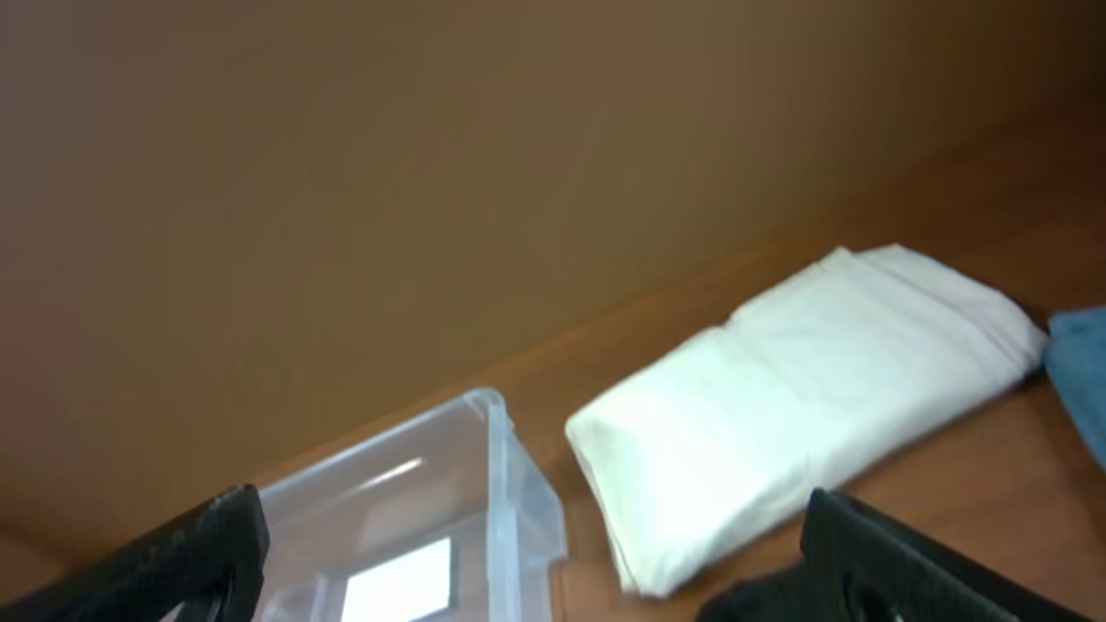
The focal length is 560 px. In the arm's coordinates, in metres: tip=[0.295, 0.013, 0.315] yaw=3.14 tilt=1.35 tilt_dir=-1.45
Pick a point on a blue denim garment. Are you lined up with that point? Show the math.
Blue denim garment: pixel (1077, 348)
Going straight down, the gripper lands: below the picture
Error right in the picture ≈ 0.222 m
Error up in the picture ≈ 0.206 m
Picture right, in the arm's axes = (cos(yaw), sin(yaw)) = (cos(3.14), sin(3.14)) = (-1.000, 0.002)
Picture up, in the arm's axes = (-sin(yaw), cos(yaw)) = (-0.002, -1.000)
Move = error right · picture right + error up · picture up = 0.222 · (-1.000, 0.002) + 0.206 · (-0.002, -1.000) = (-0.222, -0.206) m
Target = tip + move = (0.295, 0.013) + (-0.222, -0.206) = (0.073, -0.193) m
Length of the move = √((-0.222)² + (-0.206)²) = 0.303 m
Lined up (within 0.02 m)? 0.303 ≥ 0.02, so no
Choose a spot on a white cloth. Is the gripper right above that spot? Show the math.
White cloth: pixel (877, 344)
Going straight down, the gripper lands: below the picture
Error right in the picture ≈ 0.125 m
Error up in the picture ≈ 0.260 m
Picture right, in the arm's axes = (cos(yaw), sin(yaw)) = (cos(3.14), sin(3.14)) = (-1.000, 0.002)
Picture up, in the arm's axes = (-sin(yaw), cos(yaw)) = (-0.002, -1.000)
Move = error right · picture right + error up · picture up = 0.125 · (-1.000, 0.002) + 0.260 · (-0.002, -1.000) = (-0.126, -0.260) m
Target = tip + move = (0.295, 0.013) + (-0.126, -0.260) = (0.169, -0.247) m
Length of the move = √((-0.126)² + (-0.260)²) = 0.289 m
Lined up (within 0.02 m)? 0.289 ≥ 0.02, so no
